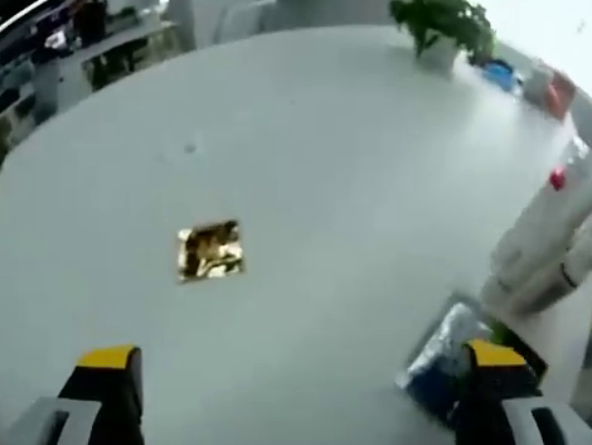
The potted plant at column 441, row 17 sits 52.7 centimetres from the camera.
Taking depth into account, pixel column 91, row 146 and the gold packet at column 210, row 250 are 37.6 centimetres apart.
The camera depth at pixel column 91, row 146 is 38.6 centimetres.
From the viewpoint of this photo, pixel column 455, row 160 is 35.3 centimetres away.
The camera sees the gold packet at column 210, row 250 at a depth of 25.4 centimetres.
